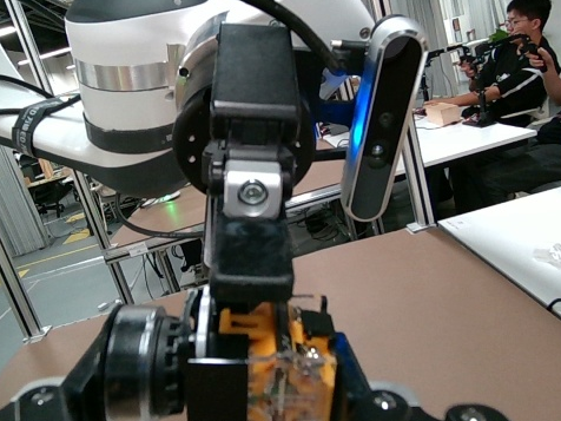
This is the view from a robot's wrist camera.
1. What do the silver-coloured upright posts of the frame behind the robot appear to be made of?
They appear to be made of metal.
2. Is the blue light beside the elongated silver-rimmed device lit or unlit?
It is lit.
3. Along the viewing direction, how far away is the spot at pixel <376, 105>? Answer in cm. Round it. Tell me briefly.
The z-distance from the camera to the spot at pixel <376, 105> is 20cm.
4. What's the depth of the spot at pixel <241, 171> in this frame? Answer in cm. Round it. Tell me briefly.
The distance from the camera to the spot at pixel <241, 171> is 13cm.
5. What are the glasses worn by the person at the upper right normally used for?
They are normally used to help a person see more clearly.
